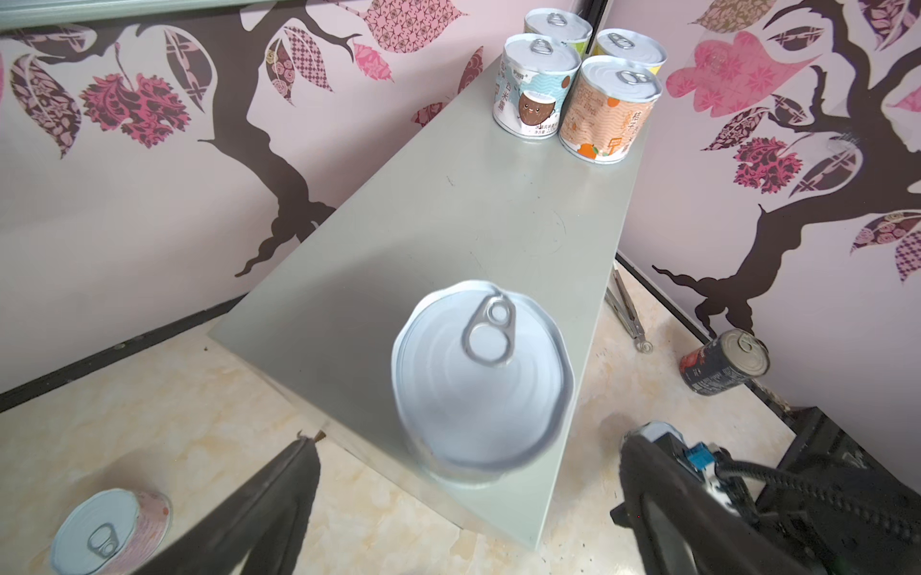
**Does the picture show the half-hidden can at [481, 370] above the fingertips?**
Yes.

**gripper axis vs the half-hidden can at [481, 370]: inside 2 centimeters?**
Yes.

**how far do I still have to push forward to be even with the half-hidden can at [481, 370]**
Roughly 3.8 centimeters.

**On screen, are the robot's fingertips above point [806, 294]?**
No.

